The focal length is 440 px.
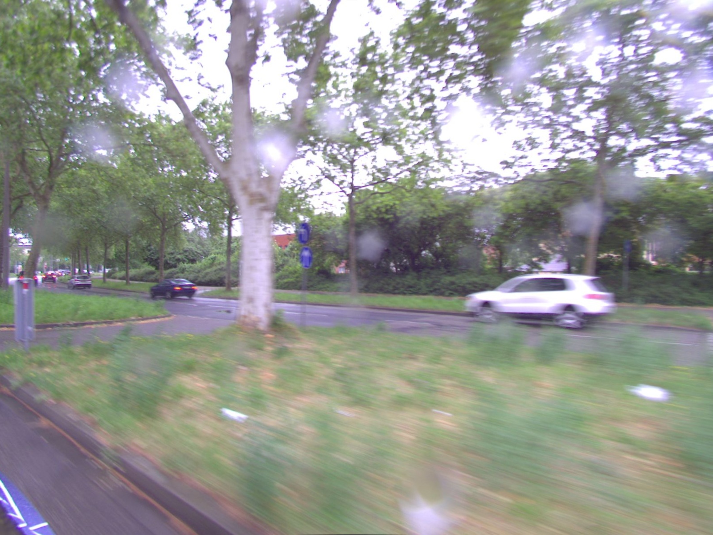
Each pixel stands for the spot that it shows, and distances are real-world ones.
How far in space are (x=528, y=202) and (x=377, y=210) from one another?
11199mm

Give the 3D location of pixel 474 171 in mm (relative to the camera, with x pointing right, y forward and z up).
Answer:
(5019, 18938, 3955)

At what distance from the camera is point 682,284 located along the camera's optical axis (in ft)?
63.4

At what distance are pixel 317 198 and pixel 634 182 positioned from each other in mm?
16293

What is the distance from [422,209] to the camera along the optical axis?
27635mm

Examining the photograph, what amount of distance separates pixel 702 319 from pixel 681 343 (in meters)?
8.53

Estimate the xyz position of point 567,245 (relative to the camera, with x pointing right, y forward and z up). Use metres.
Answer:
(12.43, 26.32, 1.26)

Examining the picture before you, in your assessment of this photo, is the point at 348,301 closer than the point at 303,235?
No

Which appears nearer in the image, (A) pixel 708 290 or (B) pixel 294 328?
(B) pixel 294 328

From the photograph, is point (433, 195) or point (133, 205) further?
point (133, 205)

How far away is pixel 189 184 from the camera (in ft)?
102

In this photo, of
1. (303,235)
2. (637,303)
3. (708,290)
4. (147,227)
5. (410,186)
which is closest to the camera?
(303,235)

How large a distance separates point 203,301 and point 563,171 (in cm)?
2262

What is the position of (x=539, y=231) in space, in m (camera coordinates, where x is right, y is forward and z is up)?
(9.00, 21.95, 1.71)

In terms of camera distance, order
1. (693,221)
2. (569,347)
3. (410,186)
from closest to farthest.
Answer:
(569,347) → (693,221) → (410,186)

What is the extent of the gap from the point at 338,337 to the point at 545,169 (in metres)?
14.8

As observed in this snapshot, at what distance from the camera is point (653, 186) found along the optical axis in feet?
67.8

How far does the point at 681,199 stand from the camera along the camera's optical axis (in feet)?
64.5

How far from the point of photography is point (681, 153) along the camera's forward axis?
57.9 ft

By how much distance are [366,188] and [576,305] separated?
1555 cm

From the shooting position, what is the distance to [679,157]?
56.2ft

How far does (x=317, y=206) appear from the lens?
27.1 m

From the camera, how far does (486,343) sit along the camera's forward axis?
29.5 ft
